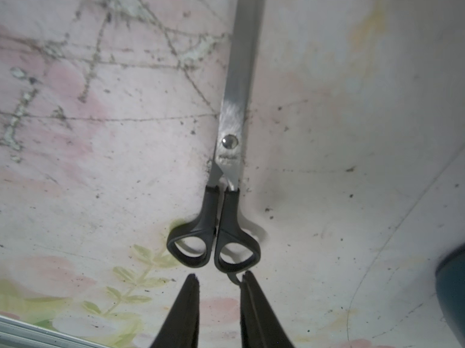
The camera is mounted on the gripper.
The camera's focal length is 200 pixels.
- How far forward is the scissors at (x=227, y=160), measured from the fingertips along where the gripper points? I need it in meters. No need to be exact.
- 0.02 metres
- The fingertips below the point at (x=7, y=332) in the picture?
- no
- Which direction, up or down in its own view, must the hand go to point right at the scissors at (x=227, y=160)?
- up
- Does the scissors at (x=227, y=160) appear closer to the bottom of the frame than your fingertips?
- no
